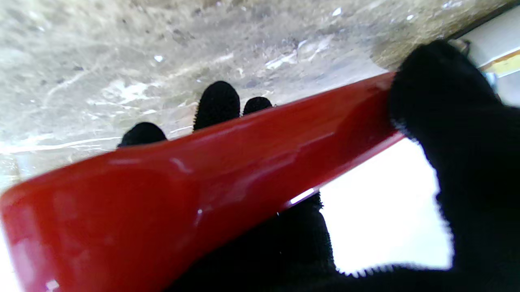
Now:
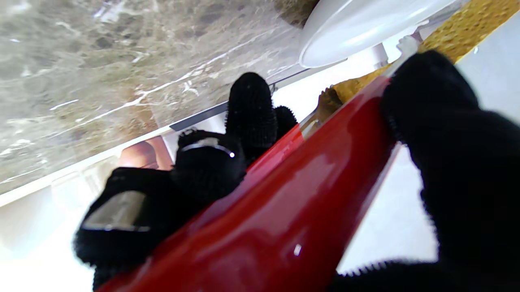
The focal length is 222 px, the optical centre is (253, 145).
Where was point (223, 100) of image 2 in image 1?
hidden
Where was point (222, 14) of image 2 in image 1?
[349, 62]
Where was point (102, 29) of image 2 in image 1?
[259, 73]
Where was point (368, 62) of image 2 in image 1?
hidden
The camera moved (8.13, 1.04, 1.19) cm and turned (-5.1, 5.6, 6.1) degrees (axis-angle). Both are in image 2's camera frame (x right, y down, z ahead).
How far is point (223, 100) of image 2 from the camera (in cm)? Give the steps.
Match in image 1: hidden, so can't triangulate
Depth by eye ~ 45.1 cm
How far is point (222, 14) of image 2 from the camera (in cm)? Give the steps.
Match in image 1: (349, 62)
Lens distortion: small
Without the rotation = (349, 62) rotated by (5.1, -5.6, -6.1) degrees = (317, 33)
Disparity in x = 317 - 222 = 95 px
Pixels from centre = 317 - 253 = 64 px
Depth = (focal length * move right - pixels from centre * move ahead) / disparity = (222 * 8.13 - 64 * 1.19) / 95 = (1804.86 - 76.16) / 95 = 1728.7 / 95 = 18.2 cm
